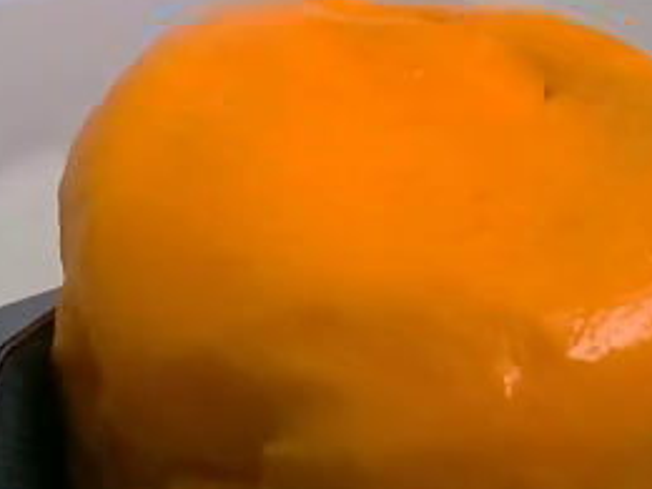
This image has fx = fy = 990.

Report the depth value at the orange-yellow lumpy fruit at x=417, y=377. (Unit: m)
0.063
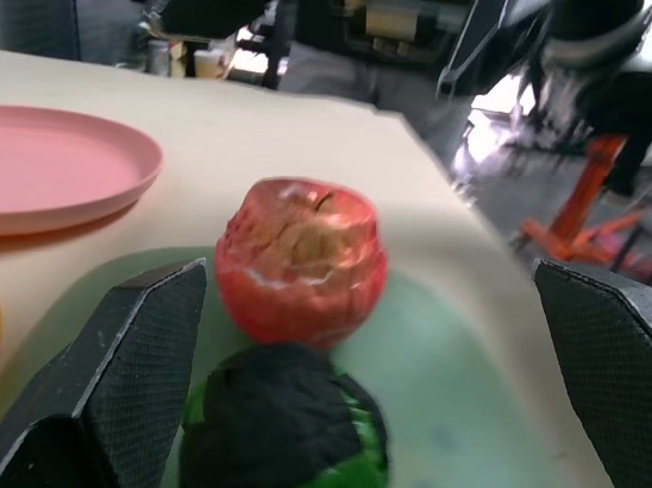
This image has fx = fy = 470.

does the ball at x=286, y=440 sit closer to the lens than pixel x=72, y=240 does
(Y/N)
Y
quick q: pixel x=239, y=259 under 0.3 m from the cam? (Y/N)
Y
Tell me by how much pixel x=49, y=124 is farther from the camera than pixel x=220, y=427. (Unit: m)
0.276
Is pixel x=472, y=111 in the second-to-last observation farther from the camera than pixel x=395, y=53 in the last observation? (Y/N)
N
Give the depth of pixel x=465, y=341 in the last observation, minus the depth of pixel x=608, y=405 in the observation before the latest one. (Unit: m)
0.180
